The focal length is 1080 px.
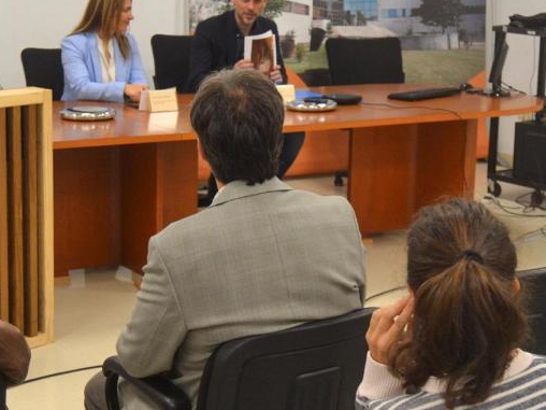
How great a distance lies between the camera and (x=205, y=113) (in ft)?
7.39

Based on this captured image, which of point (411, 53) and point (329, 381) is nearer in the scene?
point (329, 381)

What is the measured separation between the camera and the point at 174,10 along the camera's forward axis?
6.38 metres

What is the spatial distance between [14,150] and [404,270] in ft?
7.08

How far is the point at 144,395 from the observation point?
2.15 metres

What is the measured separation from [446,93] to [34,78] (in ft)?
6.60

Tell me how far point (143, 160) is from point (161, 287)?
2.57m

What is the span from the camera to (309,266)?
6.83 feet

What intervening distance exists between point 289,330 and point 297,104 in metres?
2.89

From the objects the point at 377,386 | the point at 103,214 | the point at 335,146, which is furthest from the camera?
the point at 335,146

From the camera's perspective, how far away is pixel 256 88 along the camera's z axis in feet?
7.45

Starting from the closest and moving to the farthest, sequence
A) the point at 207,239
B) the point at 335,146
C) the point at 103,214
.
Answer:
1. the point at 207,239
2. the point at 103,214
3. the point at 335,146

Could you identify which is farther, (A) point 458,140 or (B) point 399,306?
(A) point 458,140

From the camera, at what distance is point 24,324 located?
3786 mm

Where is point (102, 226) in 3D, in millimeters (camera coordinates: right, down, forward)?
(-749, 94, 4721)

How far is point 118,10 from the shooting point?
5038 millimetres

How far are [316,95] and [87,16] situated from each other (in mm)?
1145

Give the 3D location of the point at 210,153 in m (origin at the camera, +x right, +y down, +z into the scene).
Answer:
(-0.13, -0.11, 2.23)

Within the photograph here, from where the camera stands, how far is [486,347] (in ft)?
4.89

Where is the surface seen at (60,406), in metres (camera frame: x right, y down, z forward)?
(-0.67, 0.63, 3.36)

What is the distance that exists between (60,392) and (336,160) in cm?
367

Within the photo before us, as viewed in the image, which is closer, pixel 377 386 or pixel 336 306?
pixel 377 386

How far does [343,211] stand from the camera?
219 centimetres
